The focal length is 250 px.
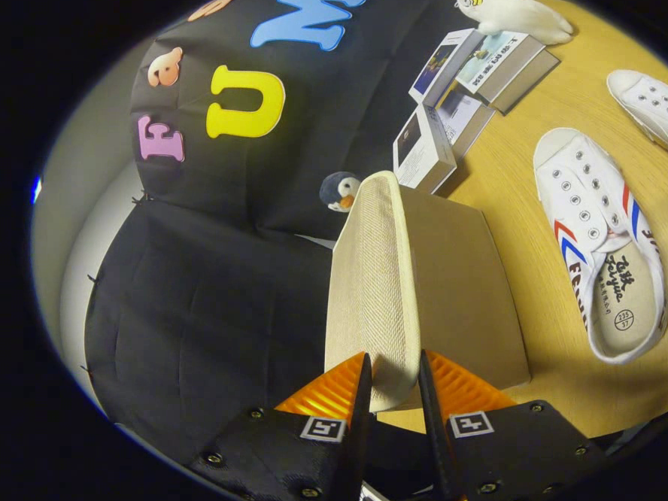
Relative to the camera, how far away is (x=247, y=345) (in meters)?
0.878

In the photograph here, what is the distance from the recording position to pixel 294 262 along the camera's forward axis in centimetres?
115.5

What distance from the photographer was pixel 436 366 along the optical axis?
10.8 centimetres

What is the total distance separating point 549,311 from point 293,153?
0.929 m

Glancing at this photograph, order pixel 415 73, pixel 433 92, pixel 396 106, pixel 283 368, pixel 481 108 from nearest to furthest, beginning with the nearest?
pixel 481 108, pixel 433 92, pixel 415 73, pixel 396 106, pixel 283 368

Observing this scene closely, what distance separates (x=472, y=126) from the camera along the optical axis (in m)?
0.310

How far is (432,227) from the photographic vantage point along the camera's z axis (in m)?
0.226

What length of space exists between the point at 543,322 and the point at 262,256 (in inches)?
43.62

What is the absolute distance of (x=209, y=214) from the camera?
1180 mm

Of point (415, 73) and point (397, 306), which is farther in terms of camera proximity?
point (415, 73)

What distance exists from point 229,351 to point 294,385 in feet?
0.967

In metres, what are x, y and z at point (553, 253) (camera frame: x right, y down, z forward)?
(0.209, 0.001, 0.169)

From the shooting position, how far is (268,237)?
1.194 meters

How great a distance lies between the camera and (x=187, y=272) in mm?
978

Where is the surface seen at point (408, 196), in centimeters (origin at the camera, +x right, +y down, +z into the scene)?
(7.4, -6.4, 23.9)

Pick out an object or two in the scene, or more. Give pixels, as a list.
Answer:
- woven fabric box lid [373, 277]

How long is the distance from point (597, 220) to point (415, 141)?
16.31 inches

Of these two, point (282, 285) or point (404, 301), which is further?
point (282, 285)
